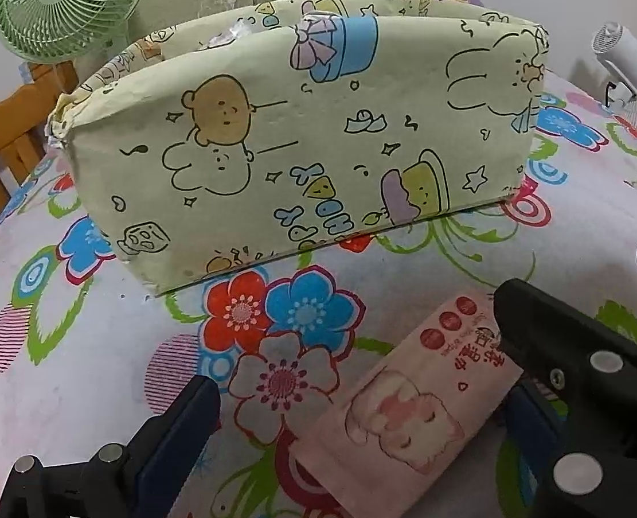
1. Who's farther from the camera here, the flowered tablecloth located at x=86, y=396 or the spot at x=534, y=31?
The flowered tablecloth located at x=86, y=396
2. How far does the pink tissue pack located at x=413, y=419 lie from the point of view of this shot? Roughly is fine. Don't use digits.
Ninety-six millimetres
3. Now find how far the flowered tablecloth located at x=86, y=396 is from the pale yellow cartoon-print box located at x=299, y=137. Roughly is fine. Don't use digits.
One hundred forty-one millimetres
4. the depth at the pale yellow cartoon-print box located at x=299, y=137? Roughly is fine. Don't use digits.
One hundred fourteen millimetres
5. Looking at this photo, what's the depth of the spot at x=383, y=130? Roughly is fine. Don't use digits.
One hundred twenty millimetres
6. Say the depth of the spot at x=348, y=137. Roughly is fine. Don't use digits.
One hundred twenty millimetres
